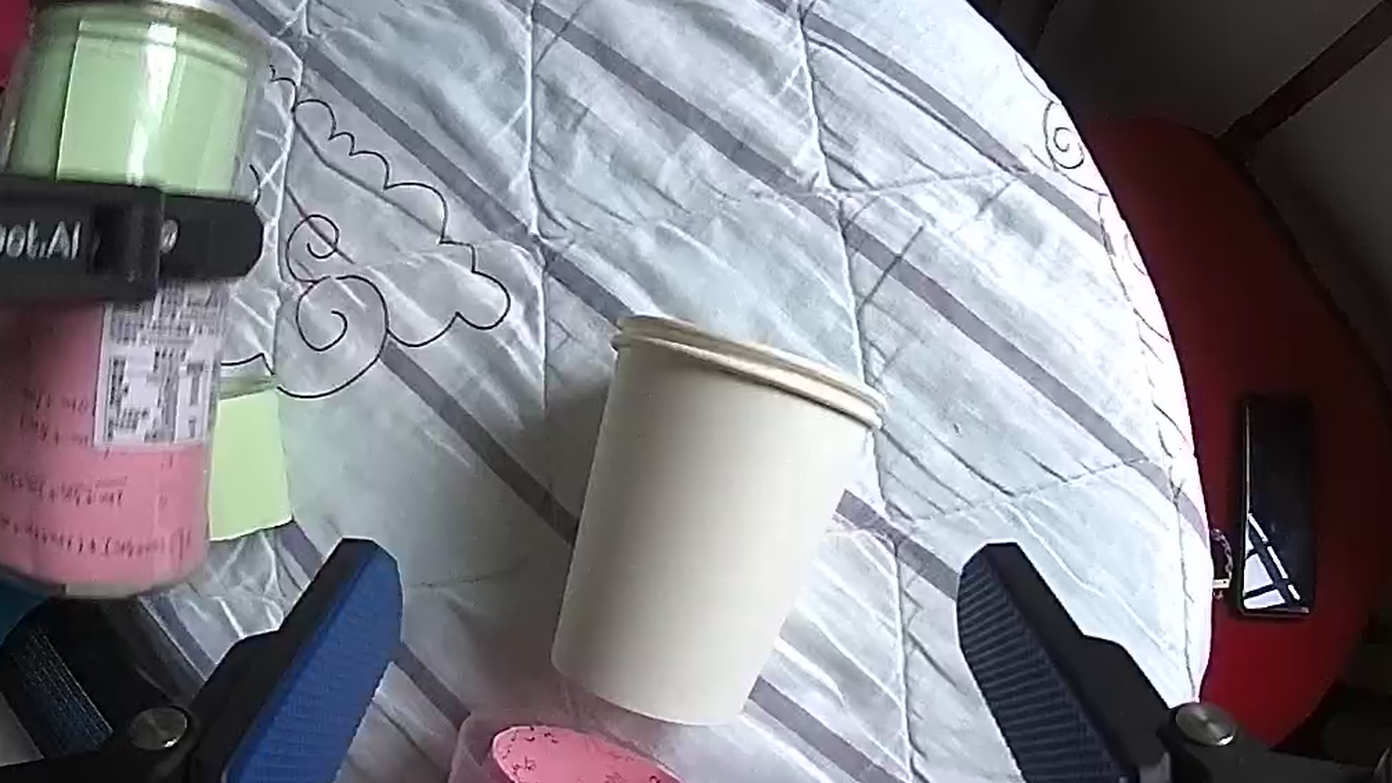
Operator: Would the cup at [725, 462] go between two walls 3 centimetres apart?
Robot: Nope
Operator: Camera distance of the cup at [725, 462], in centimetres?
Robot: 19 centimetres
